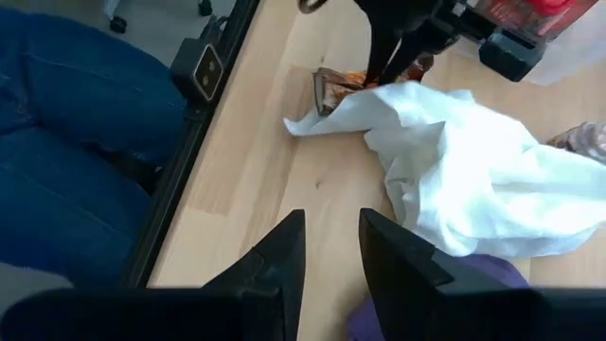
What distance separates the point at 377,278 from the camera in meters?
0.087

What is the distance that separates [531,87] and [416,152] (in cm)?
18.9

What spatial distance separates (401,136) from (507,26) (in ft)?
0.349

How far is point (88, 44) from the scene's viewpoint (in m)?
0.523

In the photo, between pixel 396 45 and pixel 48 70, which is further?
pixel 48 70

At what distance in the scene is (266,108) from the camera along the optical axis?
0.331m

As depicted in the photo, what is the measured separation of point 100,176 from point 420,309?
0.543m

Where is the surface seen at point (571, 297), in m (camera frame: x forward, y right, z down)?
(0.034, 0.030, 0.014)

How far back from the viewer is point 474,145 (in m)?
0.249

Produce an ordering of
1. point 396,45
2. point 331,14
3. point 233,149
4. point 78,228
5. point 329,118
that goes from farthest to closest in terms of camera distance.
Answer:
point 78,228 > point 331,14 > point 233,149 > point 329,118 > point 396,45

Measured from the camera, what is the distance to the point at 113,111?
51.1cm

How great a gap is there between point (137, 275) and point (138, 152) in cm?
32.2

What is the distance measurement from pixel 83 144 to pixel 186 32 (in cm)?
103.8

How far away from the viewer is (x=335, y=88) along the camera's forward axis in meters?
0.294

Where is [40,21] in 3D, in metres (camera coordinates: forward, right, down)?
(0.496, -0.426, -0.243)

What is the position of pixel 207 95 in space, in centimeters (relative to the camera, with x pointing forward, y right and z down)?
(30.9, -9.5, -7.6)

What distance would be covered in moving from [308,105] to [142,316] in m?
0.310

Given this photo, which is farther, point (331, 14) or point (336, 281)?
point (331, 14)

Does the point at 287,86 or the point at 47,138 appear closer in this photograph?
the point at 287,86

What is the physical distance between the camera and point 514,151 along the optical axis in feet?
0.818

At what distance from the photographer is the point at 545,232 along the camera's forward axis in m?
0.214

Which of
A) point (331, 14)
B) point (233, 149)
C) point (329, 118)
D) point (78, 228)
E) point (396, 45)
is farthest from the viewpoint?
point (78, 228)

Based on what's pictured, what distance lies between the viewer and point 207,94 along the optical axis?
12.15 inches
